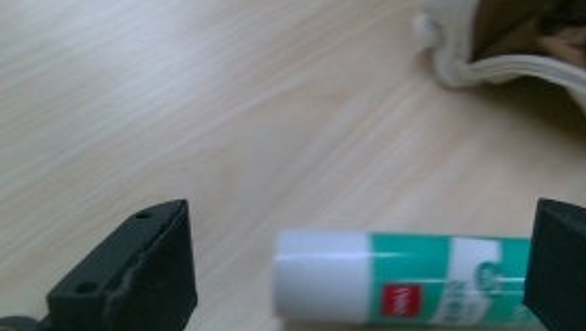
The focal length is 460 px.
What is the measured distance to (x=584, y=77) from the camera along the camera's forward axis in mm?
141

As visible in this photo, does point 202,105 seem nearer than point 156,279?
No

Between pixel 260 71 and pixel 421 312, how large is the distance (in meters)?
0.13

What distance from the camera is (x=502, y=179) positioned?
6.63 inches

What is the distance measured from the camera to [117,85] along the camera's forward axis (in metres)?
0.21

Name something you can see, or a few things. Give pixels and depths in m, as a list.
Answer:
- green-and-white cylindrical glue stick [402, 279]: 0.124 m

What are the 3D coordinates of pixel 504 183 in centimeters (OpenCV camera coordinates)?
(7.8, 0.7, 16.7)

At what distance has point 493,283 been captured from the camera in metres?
0.12

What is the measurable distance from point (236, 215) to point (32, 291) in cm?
7.0

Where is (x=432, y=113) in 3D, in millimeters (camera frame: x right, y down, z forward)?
(58, -21, 190)

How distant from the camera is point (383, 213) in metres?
0.16

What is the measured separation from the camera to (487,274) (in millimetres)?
124

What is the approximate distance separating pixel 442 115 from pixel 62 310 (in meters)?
0.16

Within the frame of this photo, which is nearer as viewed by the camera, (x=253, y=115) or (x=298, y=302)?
(x=298, y=302)

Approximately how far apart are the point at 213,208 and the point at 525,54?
12.1 centimetres

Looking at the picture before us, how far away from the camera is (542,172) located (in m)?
0.17

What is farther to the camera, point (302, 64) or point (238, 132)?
point (302, 64)

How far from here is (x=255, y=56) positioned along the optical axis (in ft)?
0.70
